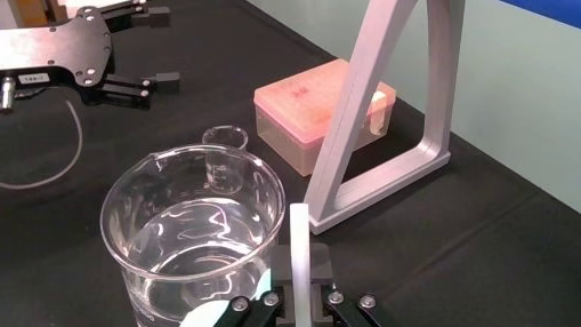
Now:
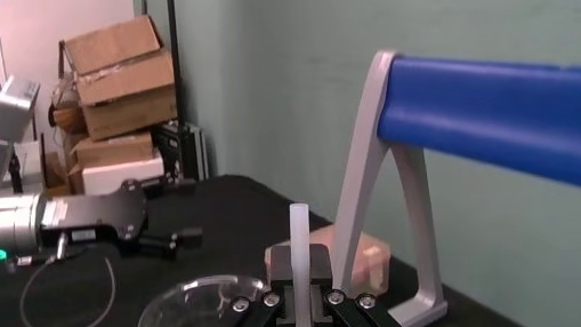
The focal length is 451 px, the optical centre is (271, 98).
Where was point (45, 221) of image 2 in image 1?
out of view
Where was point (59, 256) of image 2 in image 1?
[6, 105]
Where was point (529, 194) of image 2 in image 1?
[546, 30]
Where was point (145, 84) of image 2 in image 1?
out of view
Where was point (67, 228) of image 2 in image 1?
[12, 70]
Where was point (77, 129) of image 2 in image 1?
out of view
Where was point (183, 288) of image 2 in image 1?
[157, 157]
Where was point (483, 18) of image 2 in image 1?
out of view
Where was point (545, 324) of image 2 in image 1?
[525, 153]
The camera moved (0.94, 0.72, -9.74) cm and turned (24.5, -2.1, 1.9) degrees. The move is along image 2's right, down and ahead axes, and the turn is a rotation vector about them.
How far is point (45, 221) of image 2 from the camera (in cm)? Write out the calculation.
In image 1: out of view, so can't triangulate
Estimated depth ~ 41.8 cm
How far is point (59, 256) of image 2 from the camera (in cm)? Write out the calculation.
In image 1: (6, 105)
Lens distortion: small
Corrected for the turn = (6, 105) rotated by (-24.5, 2.1, -1.9) degrees = (4, 319)
Parallax in y = 319 - 256 = 63 px
Pixels from centre = 319 - 98 = 221 px
Depth = (focal length * move down - pixels from centre * move ahead) / parallax = (451 * 0.72 - 221 * (-9.74)) / 63 = (324.72 - (-2152.54)) / 63 = 2477.26 / 63 = 39.3 cm
